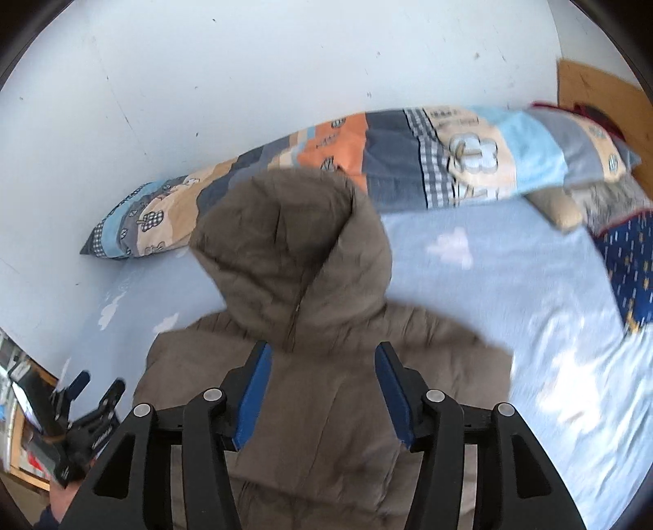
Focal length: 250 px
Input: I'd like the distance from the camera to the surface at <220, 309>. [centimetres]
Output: about 46.2cm
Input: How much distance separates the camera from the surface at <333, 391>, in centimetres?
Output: about 23.1cm
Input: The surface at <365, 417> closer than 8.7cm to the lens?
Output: no
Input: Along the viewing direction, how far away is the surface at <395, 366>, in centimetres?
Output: about 9.4cm
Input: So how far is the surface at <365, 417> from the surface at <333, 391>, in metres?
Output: about 0.044m
